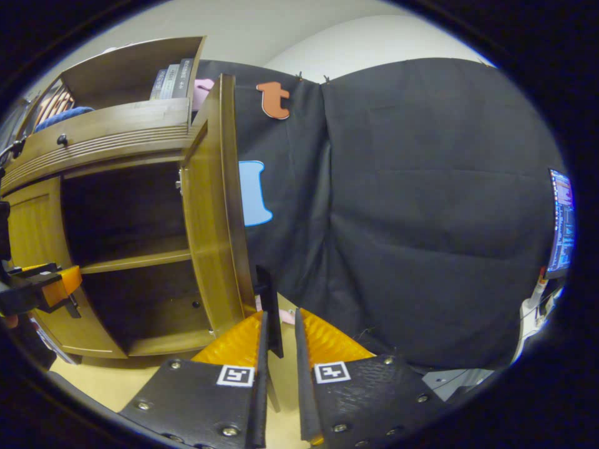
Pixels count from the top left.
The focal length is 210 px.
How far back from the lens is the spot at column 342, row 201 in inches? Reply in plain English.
I'd say 37.9 inches.
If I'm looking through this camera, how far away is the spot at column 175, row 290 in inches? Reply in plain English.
It's 24.0 inches away.
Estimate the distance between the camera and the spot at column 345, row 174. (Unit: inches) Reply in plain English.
It's about 36.6 inches away.
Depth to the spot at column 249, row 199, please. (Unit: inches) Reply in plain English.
Somewhere near 30.9 inches.
